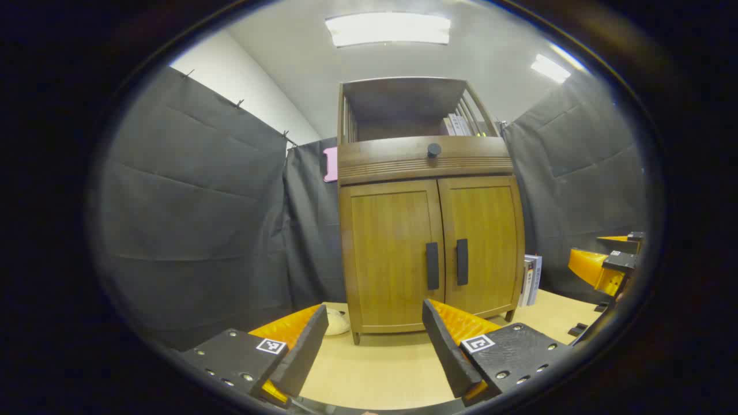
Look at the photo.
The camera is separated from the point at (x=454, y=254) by 31.4 cm.
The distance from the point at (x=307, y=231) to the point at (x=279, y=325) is 101.4 cm.
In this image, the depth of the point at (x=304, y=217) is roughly 105.9 cm.
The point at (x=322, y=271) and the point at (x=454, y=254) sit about 89.4 cm from each other.
